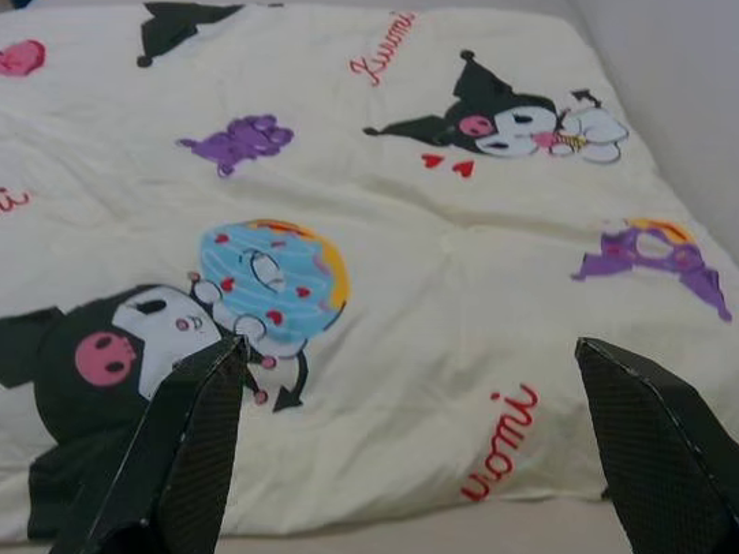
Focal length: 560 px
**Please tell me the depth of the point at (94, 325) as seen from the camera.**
approximately 40.7 centimetres

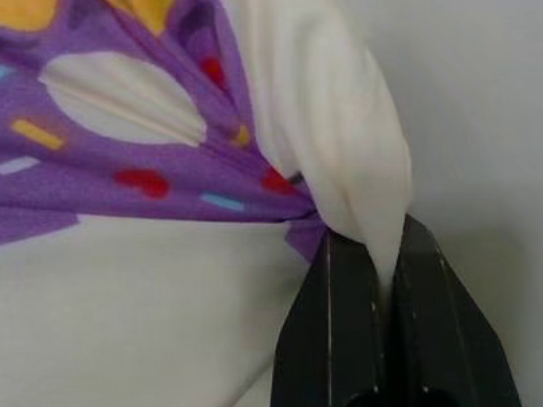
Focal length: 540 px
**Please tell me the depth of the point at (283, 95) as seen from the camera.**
approximately 8.9 centimetres

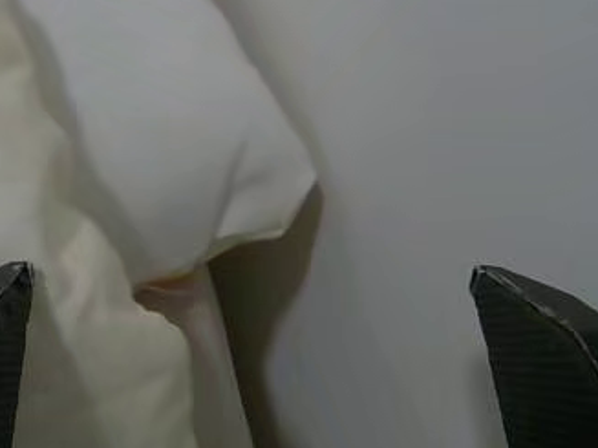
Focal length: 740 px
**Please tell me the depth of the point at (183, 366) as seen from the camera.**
approximately 14.8 centimetres

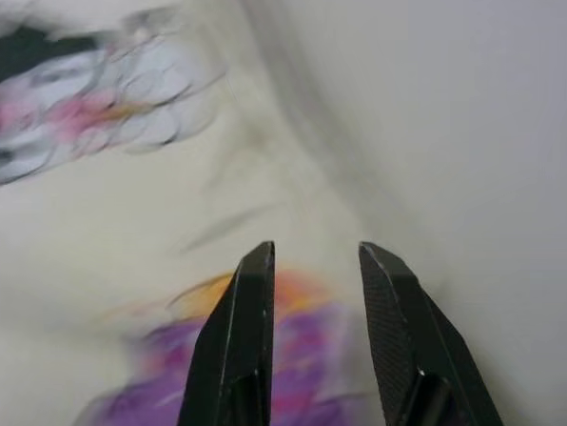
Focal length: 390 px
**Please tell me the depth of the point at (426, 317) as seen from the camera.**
approximately 7.8 centimetres

